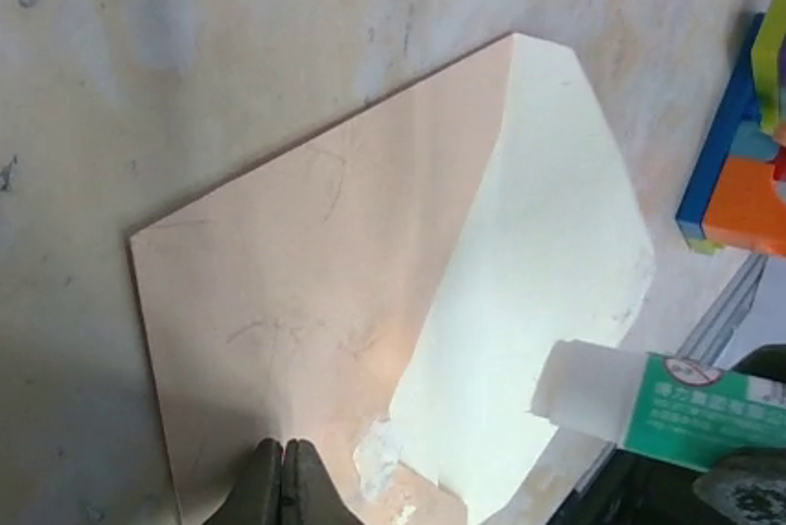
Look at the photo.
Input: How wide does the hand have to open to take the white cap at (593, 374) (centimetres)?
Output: 1.7
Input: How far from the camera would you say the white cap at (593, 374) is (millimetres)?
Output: 150
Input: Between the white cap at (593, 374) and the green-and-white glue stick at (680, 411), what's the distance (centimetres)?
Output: 1.6
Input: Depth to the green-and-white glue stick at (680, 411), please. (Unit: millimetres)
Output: 142
